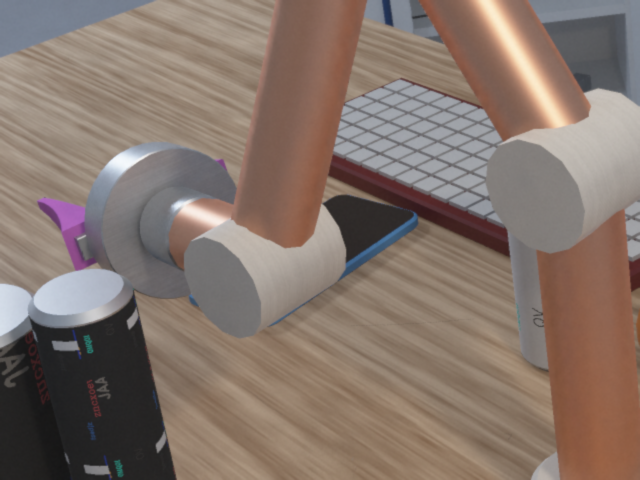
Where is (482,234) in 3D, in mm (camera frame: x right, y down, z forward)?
(104, -4, 1112)

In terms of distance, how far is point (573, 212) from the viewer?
2.368 feet

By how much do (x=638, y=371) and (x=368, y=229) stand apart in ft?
0.808

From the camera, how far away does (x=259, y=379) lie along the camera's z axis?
1.015 m

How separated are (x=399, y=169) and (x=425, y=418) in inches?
11.26

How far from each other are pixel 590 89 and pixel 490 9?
1.793m

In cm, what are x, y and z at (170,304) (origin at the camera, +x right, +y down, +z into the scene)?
(-9.6, 4.1, 111.2)

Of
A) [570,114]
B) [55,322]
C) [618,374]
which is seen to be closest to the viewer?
[570,114]

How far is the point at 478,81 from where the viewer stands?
74.0cm

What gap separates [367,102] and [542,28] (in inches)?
22.53

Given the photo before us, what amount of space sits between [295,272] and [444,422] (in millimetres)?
184

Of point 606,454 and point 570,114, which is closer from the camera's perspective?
point 570,114

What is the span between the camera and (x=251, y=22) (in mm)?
1554

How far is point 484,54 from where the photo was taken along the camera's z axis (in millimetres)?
732

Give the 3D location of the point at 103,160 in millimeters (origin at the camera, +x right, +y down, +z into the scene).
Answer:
(-166, -61, 1331)

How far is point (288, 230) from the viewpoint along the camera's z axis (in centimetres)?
79.9

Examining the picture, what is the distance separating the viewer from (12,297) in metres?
0.914

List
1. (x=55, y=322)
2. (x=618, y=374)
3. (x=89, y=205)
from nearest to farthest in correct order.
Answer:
(x=618, y=374), (x=55, y=322), (x=89, y=205)

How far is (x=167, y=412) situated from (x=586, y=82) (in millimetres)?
1588

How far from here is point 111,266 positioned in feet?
2.985

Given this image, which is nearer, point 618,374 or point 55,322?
point 618,374

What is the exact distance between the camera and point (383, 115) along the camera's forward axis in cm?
128.5
